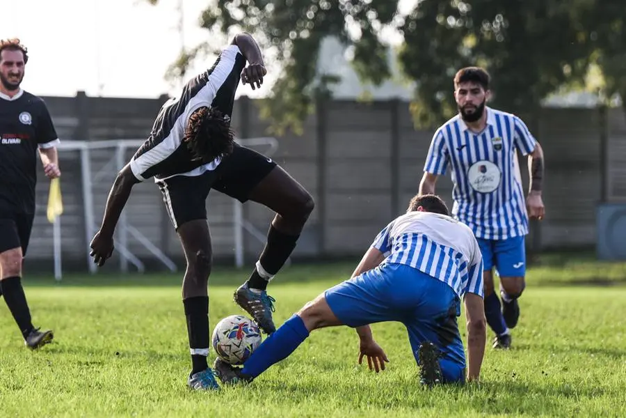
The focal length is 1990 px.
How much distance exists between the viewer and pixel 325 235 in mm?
50312

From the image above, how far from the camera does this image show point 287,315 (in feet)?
75.6

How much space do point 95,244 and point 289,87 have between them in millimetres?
34807

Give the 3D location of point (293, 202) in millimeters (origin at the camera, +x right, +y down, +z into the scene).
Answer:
(-138, -48, 14320)

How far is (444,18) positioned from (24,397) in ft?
120

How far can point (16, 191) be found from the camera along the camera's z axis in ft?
57.6

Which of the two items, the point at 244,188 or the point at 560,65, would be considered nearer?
the point at 244,188

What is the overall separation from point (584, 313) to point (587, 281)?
61.7ft

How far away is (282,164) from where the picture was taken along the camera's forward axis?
5022 centimetres

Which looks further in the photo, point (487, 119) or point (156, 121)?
point (487, 119)

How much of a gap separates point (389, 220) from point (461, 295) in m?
38.1

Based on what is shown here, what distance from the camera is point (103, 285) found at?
39625 mm

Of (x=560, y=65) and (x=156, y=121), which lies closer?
(x=156, y=121)

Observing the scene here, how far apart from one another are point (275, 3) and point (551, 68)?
21.6 feet

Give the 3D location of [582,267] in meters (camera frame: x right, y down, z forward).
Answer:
(6.45, 1.39, 47.59)

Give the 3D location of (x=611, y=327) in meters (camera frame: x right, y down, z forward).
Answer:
(3.14, 1.25, 20.98)

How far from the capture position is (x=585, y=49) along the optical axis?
151ft

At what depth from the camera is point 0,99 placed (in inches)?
693

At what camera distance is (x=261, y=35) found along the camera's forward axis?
46.8m

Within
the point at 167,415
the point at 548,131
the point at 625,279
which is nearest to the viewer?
the point at 167,415

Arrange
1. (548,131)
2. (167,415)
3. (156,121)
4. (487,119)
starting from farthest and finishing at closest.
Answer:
(548,131) → (487,119) → (156,121) → (167,415)

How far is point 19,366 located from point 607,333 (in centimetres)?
750

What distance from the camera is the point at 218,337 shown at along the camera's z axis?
42.7 feet
